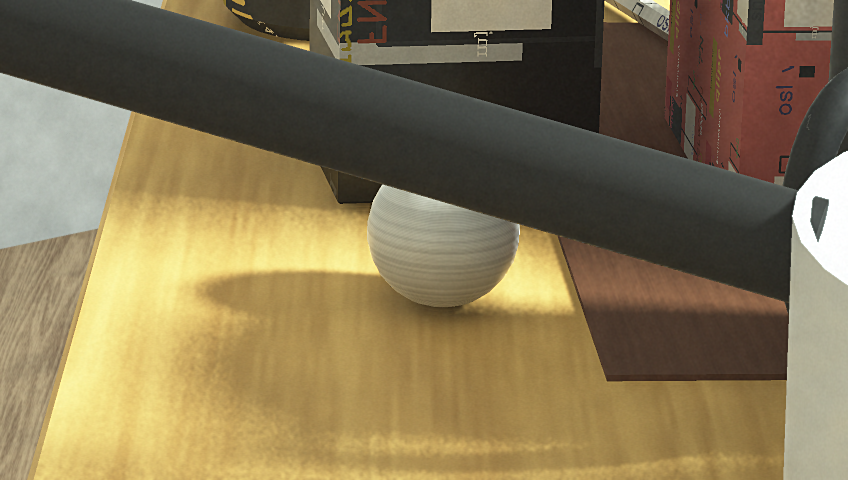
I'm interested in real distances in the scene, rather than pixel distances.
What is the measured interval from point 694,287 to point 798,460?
0.240m

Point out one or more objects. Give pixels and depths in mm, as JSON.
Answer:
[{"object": "ball", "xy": [438, 248], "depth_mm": 797}]

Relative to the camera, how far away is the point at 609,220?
24.14 inches

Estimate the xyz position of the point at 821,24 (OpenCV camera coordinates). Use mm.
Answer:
(108, -59, 850)

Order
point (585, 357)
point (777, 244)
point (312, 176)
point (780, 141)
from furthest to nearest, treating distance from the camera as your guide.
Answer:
point (312, 176), point (780, 141), point (585, 357), point (777, 244)

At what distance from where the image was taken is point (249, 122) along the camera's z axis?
62.7cm

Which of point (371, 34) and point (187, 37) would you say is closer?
point (187, 37)

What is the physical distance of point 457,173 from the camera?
618 mm

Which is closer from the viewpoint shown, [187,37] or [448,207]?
[187,37]

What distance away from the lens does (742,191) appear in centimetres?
61.1

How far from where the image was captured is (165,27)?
0.631 meters

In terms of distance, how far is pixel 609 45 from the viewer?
41.67 inches

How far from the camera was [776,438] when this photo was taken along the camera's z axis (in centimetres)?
74.1

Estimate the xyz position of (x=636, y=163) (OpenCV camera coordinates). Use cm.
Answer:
(4.2, -1.5, 61.4)

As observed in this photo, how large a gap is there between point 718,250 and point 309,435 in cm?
15.9

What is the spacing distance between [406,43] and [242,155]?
0.083 m

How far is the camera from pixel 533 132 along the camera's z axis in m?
0.618

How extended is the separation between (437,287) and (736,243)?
20.4cm
